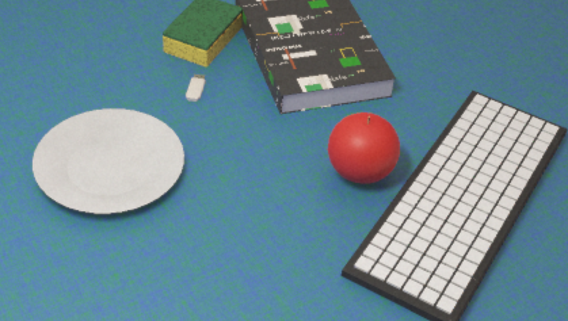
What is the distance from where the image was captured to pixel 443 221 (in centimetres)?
101.8

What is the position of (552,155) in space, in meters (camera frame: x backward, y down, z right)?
(-1.109, -0.007, 0.327)

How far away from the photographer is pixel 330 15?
125.4 centimetres

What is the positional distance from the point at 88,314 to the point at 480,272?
40.9 centimetres

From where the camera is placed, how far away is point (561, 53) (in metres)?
1.278

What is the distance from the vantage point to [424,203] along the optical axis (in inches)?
40.59

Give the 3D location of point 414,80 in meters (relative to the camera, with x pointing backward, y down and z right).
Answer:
(-1.214, -0.106, 0.173)

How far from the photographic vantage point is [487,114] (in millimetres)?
1148

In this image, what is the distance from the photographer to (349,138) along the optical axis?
1.024 metres

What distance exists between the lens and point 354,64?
1.180m

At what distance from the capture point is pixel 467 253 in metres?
0.986

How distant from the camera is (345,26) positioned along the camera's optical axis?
1238 millimetres

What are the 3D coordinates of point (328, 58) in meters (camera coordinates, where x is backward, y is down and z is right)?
(-1.185, -0.132, 0.058)
